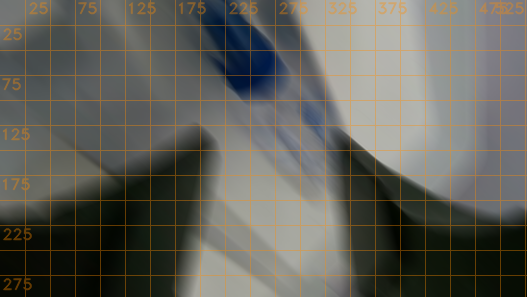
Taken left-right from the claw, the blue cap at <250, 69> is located 0.7 cm left.
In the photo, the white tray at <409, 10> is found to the right of the gripper.
